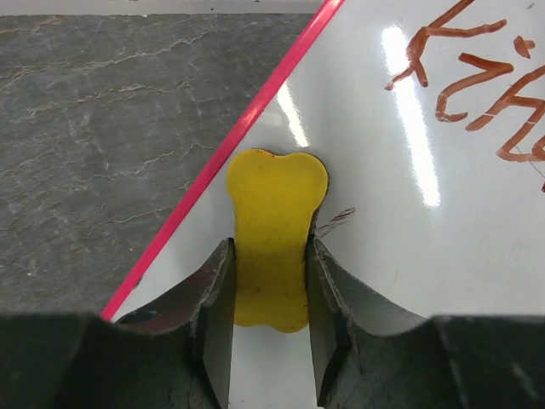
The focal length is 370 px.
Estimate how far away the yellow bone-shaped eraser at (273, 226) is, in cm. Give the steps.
True span ≈ 6.5 cm
Edge pixels: (266, 323), (279, 156)
Apparent span = √((279 − 266)² + (323 − 156)²) = 168 px
Distance from the camera = focal length × true span / apparent span = 370 × 6.5 / 168 = 14.3 cm
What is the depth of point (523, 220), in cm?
13.9
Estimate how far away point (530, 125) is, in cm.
13.2
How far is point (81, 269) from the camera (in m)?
0.226
